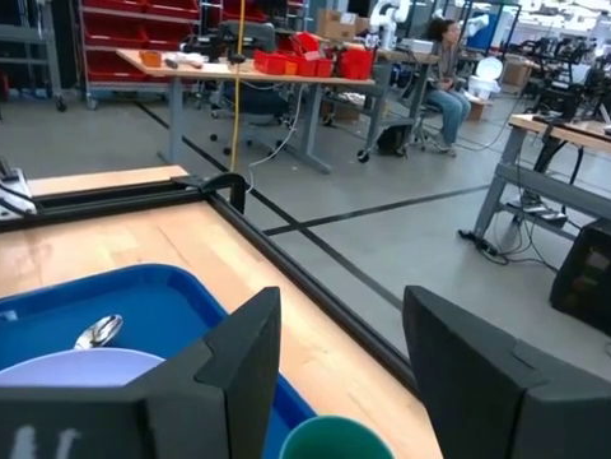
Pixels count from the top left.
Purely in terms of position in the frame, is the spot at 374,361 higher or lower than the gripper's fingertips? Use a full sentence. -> In the frame, the spot at 374,361 appears lower than the gripper's fingertips.
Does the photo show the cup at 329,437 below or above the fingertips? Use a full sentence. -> The cup at 329,437 appears below the fingertips in the photo.
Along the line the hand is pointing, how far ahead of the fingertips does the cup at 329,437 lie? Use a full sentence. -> The forward offset of the cup at 329,437 from the gripper's fingertips along the gripper's axis is 124mm.
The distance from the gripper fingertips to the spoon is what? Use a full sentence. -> The straight-line distance between the gripper tips and the spoon is 402mm.
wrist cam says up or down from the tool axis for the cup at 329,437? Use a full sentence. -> Seen from the hand camera, aiming at the cup at 329,437 calls for a shift down.
